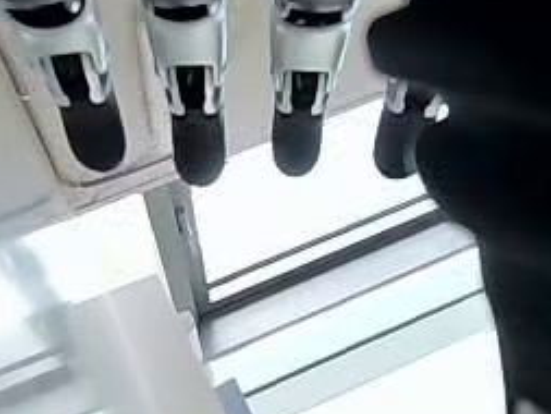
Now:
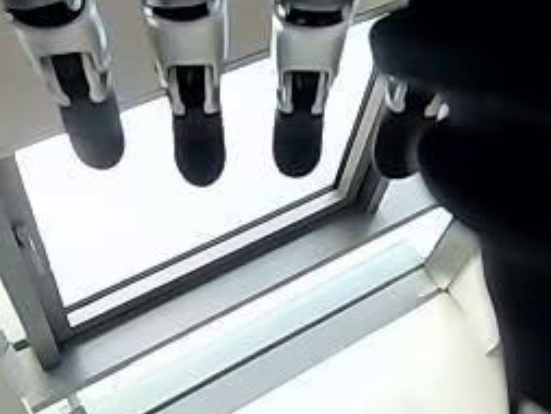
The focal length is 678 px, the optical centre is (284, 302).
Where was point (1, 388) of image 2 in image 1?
[187, 360]
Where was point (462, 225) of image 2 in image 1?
on the gripper
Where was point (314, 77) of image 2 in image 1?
on the gripper
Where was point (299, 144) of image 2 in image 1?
on the gripper
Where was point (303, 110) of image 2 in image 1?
on the gripper
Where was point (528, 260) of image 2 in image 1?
on the gripper
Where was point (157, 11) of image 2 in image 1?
on the gripper
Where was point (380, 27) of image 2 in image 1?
on the gripper
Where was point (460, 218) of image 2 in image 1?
on the gripper
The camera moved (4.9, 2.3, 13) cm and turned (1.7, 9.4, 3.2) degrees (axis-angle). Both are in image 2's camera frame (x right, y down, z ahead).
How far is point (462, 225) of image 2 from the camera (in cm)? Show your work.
Match in image 1: it moves with the camera, so can't triangulate
Depth by eye ≈ 6.6 cm
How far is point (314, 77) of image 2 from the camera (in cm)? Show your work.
Match in image 1: it moves with the camera, so can't triangulate
Depth by eye ≈ 15.6 cm
